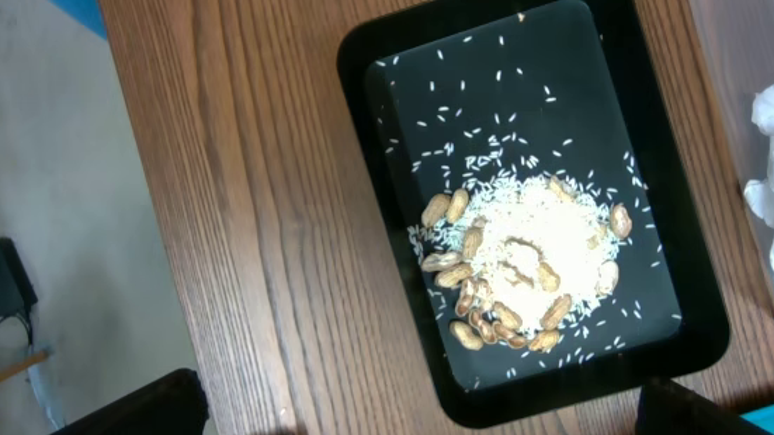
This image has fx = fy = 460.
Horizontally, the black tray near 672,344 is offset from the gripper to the right.
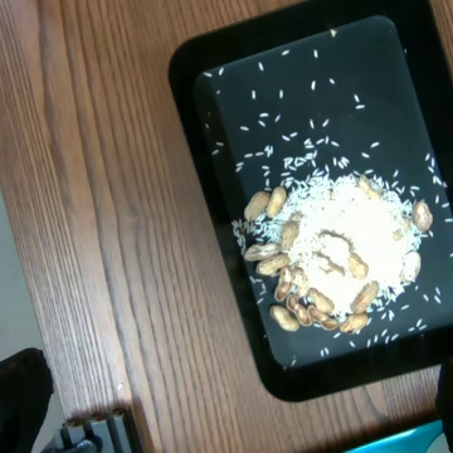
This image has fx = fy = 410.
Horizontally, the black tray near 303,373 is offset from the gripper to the right.
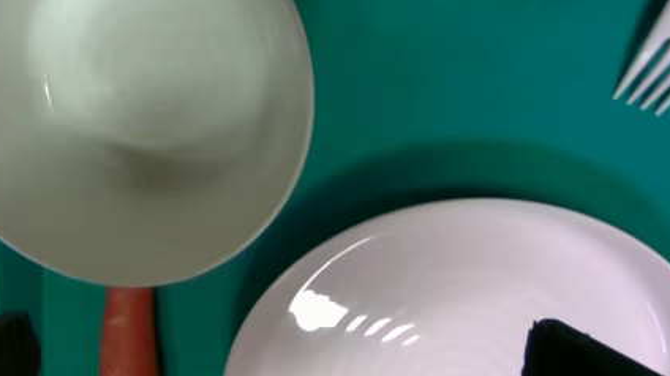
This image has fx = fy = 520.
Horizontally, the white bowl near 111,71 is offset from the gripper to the left.
